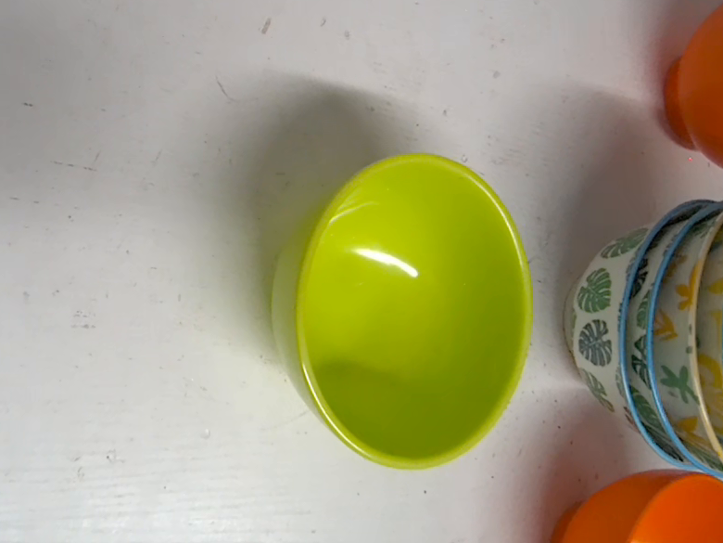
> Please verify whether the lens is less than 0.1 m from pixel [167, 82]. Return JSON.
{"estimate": false}
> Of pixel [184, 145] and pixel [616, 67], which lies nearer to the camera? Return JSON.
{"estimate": "pixel [184, 145]"}
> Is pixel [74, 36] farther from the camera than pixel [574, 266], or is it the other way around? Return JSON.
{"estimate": "pixel [574, 266]"}
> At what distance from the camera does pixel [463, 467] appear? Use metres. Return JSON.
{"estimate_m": 0.348}
